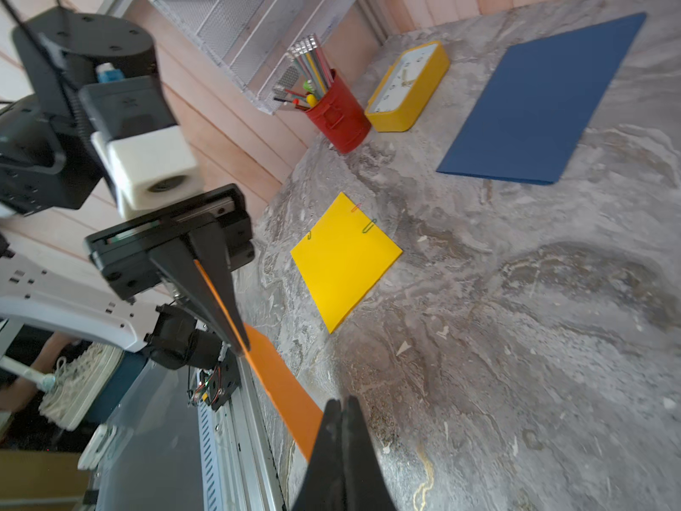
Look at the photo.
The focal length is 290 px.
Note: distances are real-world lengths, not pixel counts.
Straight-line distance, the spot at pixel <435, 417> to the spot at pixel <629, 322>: 17.1 centimeters.
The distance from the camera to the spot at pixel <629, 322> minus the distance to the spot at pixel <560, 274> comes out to -4.2 centimeters.
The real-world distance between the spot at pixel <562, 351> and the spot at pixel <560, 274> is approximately 6.4 centimeters.
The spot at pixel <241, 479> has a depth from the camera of 40.7 centimeters.
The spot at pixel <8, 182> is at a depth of 21.8 centimeters.
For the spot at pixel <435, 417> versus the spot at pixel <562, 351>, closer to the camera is the spot at pixel <562, 351>.
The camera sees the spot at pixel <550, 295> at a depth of 25.4 centimeters.
